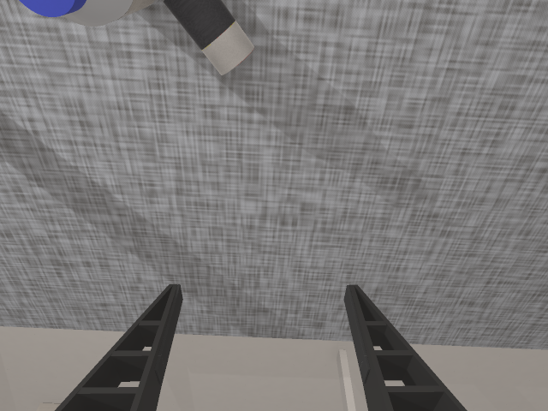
How far back from the lens is pixel column 369, row 289?
About 44.6cm
Does pixel column 323, row 60 appear closer to the camera than pixel column 247, row 330 in this picture? Reply YES or NO.
YES
Pixel column 190, row 205 or pixel column 468, row 35: which one is nearer the camera?
Pixel column 468, row 35
What's the depth of the battery located at column 212, row 31 in this frame?
About 24.1cm
